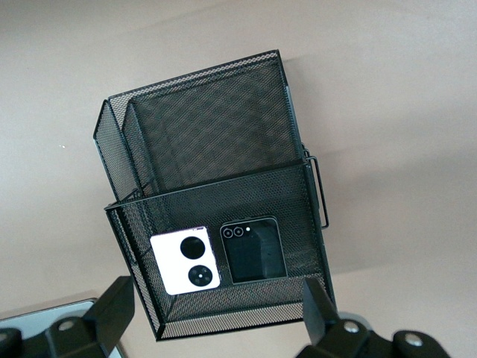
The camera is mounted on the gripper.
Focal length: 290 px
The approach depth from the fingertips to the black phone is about 18.5cm.
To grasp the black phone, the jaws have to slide right.
